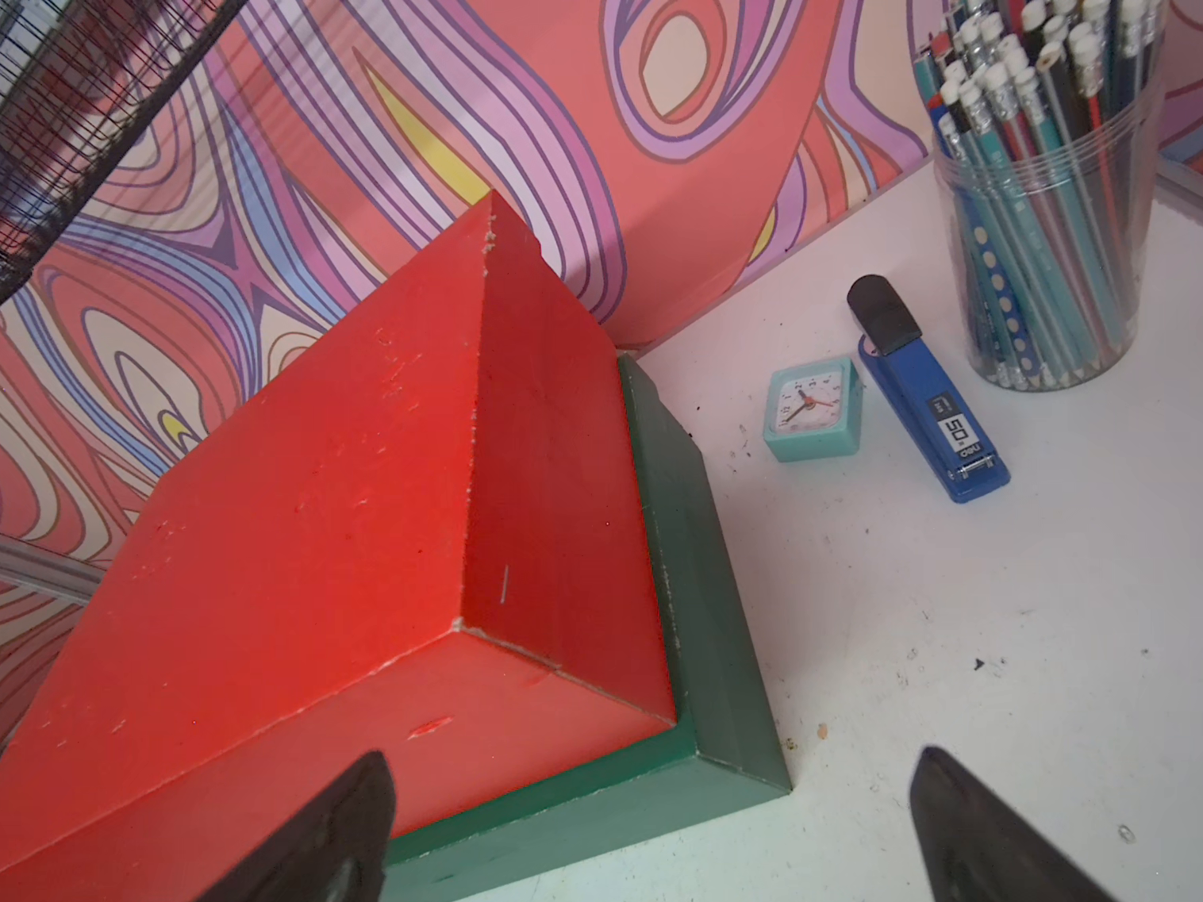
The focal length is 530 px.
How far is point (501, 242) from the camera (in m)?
0.269
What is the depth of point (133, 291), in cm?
49.3
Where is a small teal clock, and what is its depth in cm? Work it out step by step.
Location: (816, 391)
Opposite edges: (807, 364), (817, 458)
Apparent size = sqrt((817 - 807)^2 + (458 - 364)^2) = 95 px
Real size ≈ 6.9 cm
Distance from the camera = focal length * real size / apparent size = 530 * 6.9 / 95 = 38.5 cm
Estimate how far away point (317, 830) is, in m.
0.075
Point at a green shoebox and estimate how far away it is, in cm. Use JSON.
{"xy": [710, 768], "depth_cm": 22.6}
